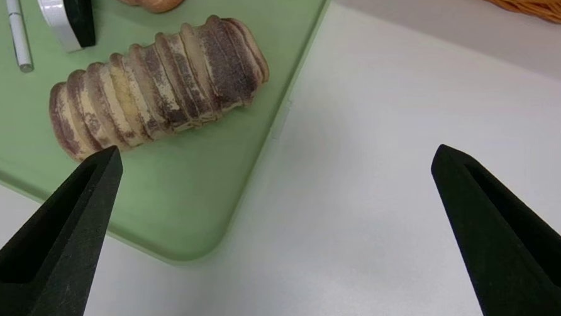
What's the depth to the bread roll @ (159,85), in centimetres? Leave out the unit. 26.0
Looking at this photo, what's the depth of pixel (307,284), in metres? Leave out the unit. 0.279
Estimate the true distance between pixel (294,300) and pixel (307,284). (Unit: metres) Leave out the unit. 0.015
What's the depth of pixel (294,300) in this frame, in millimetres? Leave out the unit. 277
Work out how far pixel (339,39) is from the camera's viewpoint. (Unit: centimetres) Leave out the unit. 31.4
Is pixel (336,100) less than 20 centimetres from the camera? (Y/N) N
